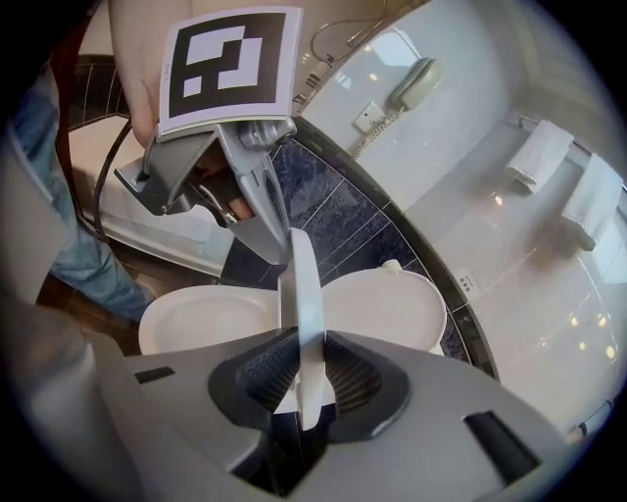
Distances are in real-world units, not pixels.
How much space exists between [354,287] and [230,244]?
1.932 feet

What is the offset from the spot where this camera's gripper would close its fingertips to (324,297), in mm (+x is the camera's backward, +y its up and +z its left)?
(-395, -92, -43)

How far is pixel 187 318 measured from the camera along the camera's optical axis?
38.7 centimetres

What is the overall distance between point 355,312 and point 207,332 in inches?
21.21

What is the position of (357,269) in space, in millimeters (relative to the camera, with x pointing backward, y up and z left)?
(-751, -69, -222)

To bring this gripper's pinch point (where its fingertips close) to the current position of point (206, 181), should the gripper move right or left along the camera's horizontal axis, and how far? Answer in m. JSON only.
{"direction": "left", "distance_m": 0.060}

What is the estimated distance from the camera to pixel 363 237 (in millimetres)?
722

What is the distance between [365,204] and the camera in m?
0.57

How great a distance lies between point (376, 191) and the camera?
20.68 inches

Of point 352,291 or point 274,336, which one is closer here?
point 274,336

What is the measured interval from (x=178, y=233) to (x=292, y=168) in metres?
0.63

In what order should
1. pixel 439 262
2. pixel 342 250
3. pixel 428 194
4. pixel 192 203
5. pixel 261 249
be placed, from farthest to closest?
pixel 342 250, pixel 428 194, pixel 439 262, pixel 261 249, pixel 192 203

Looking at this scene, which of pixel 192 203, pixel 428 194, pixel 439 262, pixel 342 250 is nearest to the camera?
pixel 192 203

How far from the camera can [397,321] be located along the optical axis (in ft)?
1.08

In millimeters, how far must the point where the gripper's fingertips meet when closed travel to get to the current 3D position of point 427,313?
342

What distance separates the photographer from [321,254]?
773mm

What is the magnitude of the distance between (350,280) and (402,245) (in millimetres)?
313

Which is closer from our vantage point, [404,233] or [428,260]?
[428,260]

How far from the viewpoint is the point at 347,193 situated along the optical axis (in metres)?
0.52

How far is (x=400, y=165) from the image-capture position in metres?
0.45

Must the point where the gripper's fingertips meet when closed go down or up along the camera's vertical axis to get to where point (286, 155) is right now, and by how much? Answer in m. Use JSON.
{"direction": "up", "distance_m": 0.356}

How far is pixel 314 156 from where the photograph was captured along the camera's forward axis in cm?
40.6

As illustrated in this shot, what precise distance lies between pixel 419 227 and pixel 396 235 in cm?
11.0

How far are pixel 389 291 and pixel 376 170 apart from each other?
1.352 ft

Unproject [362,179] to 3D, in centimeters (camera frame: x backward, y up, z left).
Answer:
(-48.4, 27.3, -17.4)

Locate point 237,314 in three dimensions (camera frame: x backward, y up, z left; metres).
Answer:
(-0.456, -0.200, 0.264)

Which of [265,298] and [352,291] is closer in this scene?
[352,291]
